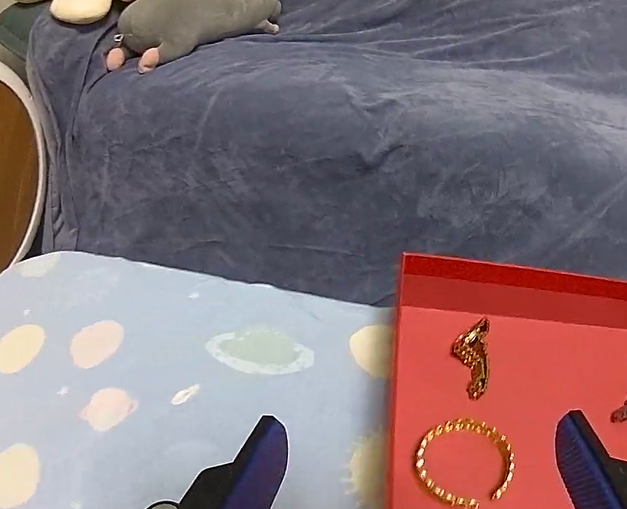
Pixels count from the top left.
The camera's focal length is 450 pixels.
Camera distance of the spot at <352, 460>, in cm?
23.6 centimetres
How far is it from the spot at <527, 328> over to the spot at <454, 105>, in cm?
51.2 centimetres
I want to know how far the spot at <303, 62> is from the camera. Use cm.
84.4 centimetres
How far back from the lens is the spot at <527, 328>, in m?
0.309 metres
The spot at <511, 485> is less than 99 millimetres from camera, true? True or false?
false
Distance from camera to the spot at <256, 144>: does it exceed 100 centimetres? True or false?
false
